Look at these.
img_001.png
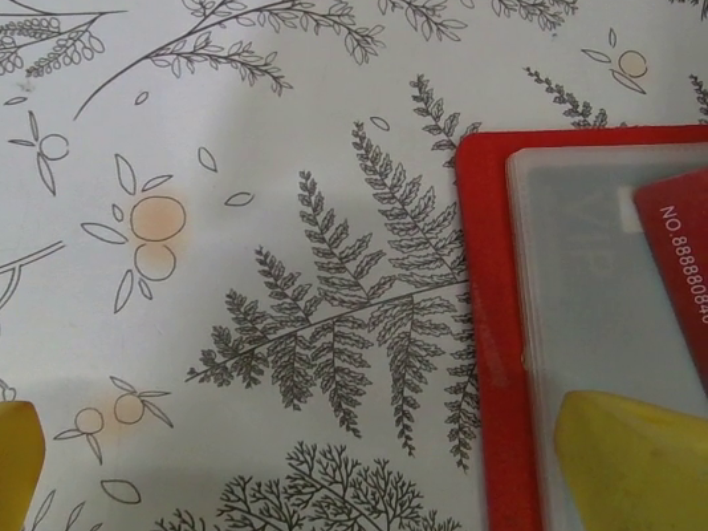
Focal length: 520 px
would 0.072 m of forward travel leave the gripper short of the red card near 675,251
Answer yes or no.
No.
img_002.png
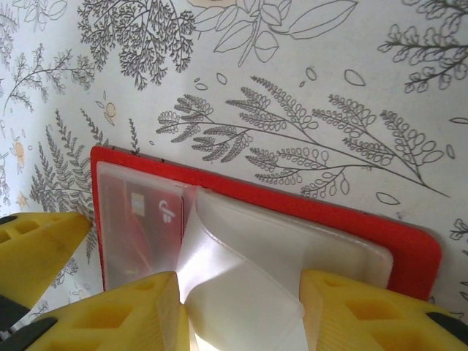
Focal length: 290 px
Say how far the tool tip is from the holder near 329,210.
Roughly 0.038 m.
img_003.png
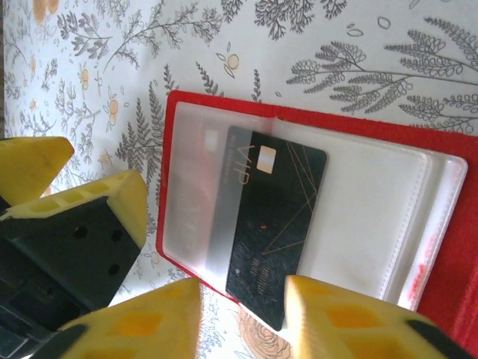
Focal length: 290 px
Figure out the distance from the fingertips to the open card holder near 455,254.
Roughly 0.070 m.
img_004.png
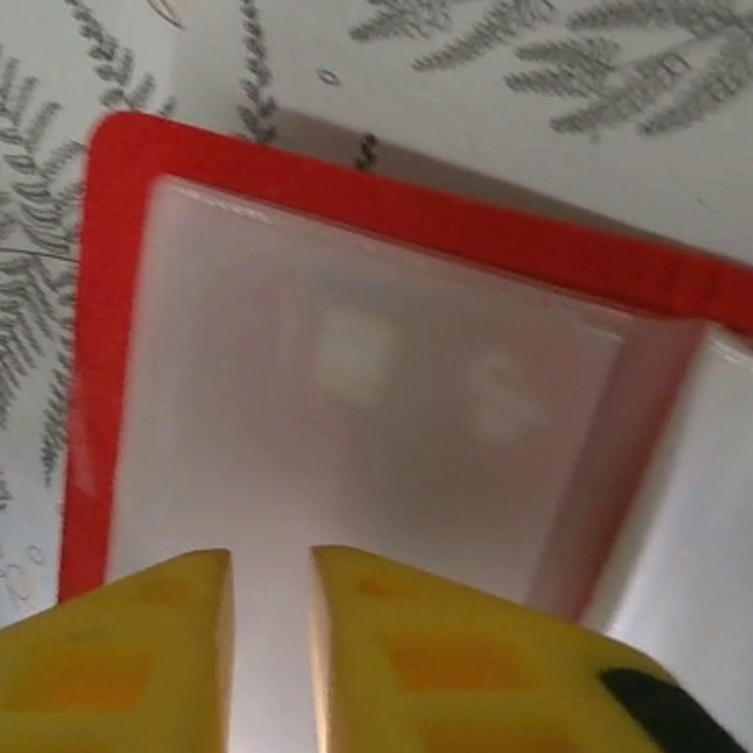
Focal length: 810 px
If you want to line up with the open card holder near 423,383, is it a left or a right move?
Right.
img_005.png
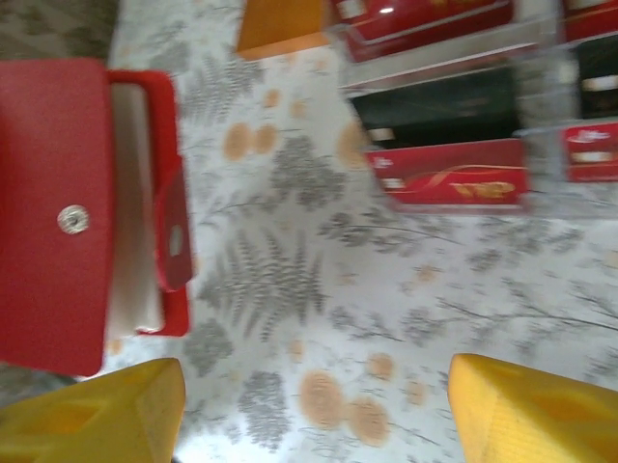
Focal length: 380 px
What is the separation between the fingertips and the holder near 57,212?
Roughly 0.105 m.
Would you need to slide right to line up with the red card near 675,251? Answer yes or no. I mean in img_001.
Yes.
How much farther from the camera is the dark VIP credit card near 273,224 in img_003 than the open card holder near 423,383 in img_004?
0.038 m.
